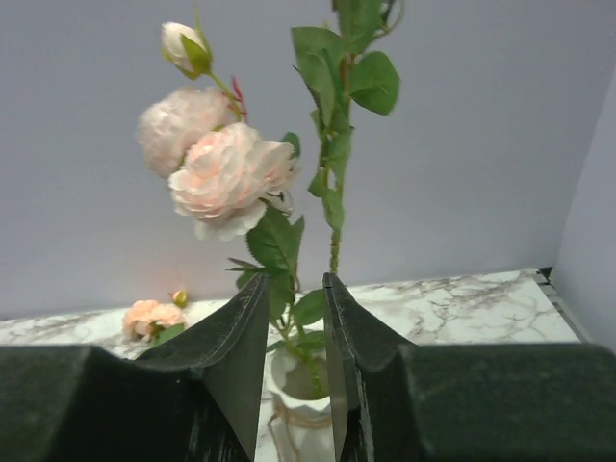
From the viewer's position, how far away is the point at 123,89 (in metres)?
0.497

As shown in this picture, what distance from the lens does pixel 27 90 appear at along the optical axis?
494 millimetres

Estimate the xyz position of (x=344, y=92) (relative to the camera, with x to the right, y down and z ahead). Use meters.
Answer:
(0.019, -0.080, 0.215)

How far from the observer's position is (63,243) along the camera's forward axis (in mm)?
634

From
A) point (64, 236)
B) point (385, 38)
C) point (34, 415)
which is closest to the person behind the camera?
point (34, 415)

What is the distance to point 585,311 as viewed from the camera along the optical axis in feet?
1.944

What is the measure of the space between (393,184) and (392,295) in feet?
0.662

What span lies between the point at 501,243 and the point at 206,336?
2.214ft

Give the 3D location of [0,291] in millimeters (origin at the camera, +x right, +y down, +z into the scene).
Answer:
(-576, 108, 693)

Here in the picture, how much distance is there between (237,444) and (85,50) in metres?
0.544

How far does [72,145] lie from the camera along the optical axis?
0.538 m

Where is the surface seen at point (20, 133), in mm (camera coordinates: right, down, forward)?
(-409, -141, 526)

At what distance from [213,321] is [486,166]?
22.61 inches

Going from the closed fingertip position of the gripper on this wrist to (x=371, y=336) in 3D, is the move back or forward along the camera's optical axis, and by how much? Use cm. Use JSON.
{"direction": "back", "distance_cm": 6.5}

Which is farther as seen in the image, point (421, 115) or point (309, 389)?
point (421, 115)

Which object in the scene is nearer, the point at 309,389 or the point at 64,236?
the point at 309,389

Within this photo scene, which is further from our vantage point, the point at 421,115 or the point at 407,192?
the point at 407,192

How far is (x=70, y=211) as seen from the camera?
59.9 cm

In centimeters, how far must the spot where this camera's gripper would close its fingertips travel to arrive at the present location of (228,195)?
7.7

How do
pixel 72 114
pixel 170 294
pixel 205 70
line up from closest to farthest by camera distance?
pixel 205 70 < pixel 72 114 < pixel 170 294

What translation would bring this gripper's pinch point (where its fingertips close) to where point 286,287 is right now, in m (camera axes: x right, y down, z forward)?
(-0.011, 0.017, 0.110)

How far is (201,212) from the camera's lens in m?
0.209

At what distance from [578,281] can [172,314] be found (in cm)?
66.7

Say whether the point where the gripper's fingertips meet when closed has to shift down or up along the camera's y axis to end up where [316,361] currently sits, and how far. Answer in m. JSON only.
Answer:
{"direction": "down", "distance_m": 0.080}

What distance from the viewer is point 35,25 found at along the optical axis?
0.453 m

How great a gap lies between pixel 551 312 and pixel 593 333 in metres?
0.060

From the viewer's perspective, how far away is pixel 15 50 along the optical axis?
467mm
